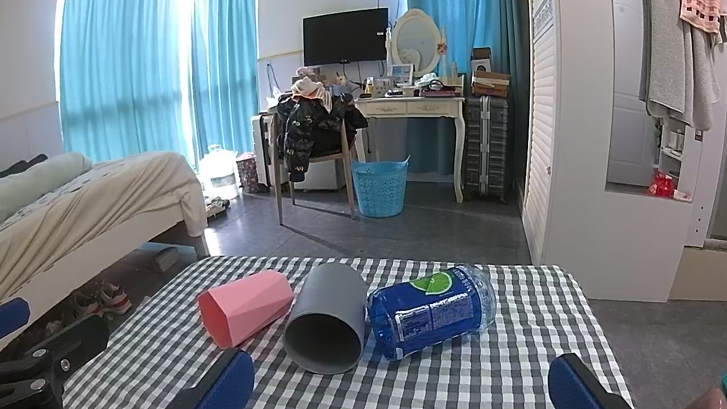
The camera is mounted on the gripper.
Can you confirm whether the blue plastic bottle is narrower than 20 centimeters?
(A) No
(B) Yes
B
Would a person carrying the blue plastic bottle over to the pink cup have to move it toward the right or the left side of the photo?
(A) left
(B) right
A
